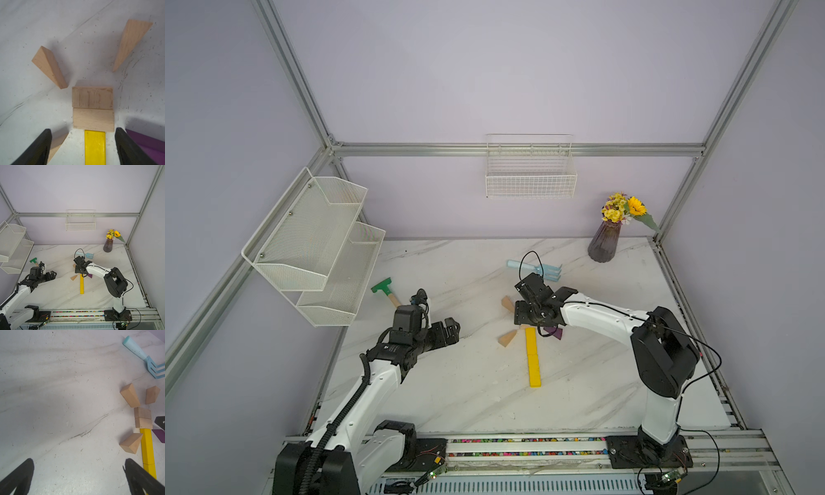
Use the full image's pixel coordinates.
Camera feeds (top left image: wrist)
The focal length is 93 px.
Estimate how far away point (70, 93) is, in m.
0.16
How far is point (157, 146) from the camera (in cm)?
11.6
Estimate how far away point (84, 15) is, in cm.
15.8
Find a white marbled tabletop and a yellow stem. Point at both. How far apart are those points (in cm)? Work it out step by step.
White marbled tabletop: pixel (8, 43), depth ≈ 18.9 cm
Yellow stem: pixel (95, 146), depth ≈ 14.2 cm
Gap across the image ≈ 23.7 cm
Depth gap = 18.9 - 14.2 = 4.7 cm
Straight-line distance = √(gap across the image² + depth gap²) = √(23.7² + 4.7²) = 24.2 cm
